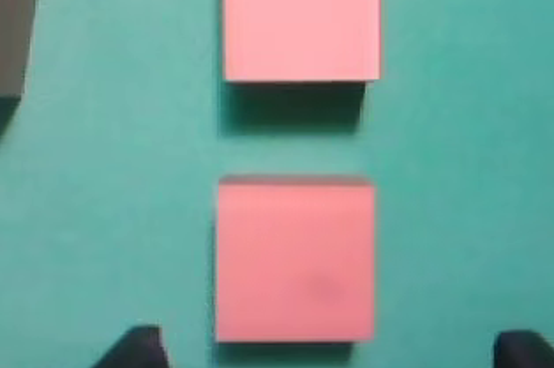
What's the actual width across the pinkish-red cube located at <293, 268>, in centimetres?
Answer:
3.0 centimetres
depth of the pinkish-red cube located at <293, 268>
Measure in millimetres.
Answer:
164 millimetres
